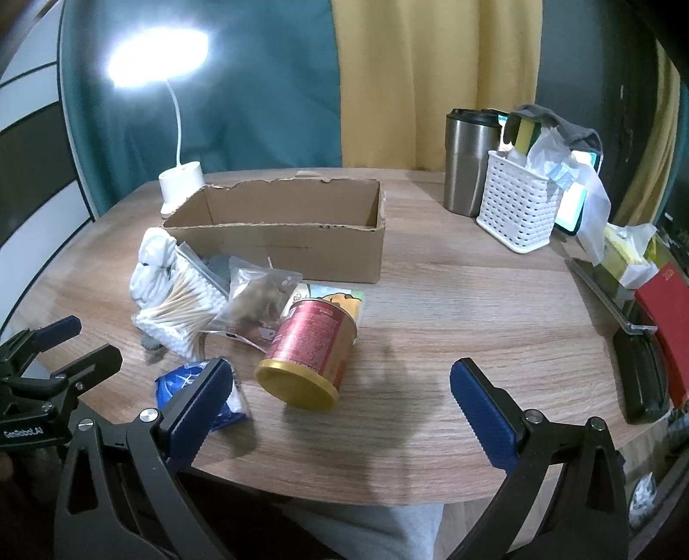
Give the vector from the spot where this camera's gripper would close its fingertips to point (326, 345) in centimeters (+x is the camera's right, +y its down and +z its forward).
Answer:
(-1.1, 0.4, 3.3)

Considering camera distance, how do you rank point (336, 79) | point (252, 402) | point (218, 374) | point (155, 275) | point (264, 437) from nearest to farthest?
point (218, 374) → point (264, 437) → point (252, 402) → point (155, 275) → point (336, 79)

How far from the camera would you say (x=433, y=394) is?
180mm

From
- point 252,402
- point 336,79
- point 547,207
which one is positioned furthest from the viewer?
point 336,79

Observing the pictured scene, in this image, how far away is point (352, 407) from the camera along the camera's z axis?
0.579 feet

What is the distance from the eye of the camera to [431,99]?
42.7cm

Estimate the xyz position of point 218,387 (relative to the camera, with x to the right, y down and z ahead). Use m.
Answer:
(-0.050, 0.043, 0.091)

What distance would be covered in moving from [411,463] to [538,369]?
14.3 centimetres

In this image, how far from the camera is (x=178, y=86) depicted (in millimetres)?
402

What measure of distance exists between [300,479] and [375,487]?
49mm

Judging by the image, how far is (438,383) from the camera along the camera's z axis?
186 mm

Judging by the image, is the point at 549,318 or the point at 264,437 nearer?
the point at 264,437

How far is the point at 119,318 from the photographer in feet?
0.76

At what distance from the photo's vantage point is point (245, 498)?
0.405ft

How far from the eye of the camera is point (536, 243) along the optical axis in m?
0.30

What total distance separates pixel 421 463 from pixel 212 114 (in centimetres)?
69.7

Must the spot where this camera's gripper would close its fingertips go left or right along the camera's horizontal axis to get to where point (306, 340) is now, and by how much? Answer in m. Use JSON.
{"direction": "left", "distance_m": 0.024}

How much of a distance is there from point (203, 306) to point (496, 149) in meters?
0.41

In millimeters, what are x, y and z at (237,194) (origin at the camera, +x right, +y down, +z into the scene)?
(-148, -121, 338)

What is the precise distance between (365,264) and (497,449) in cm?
20.8

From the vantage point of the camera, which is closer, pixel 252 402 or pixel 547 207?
pixel 252 402

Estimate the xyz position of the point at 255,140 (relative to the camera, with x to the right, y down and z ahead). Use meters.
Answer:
(-0.200, -0.322, 0.520)

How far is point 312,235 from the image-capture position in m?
0.23

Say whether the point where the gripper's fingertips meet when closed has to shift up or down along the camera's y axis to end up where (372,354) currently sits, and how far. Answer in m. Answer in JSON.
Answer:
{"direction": "down", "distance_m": 0.024}

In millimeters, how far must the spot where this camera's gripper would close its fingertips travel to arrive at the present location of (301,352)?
36

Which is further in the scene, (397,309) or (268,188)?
(268,188)

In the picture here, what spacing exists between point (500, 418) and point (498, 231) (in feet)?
1.08
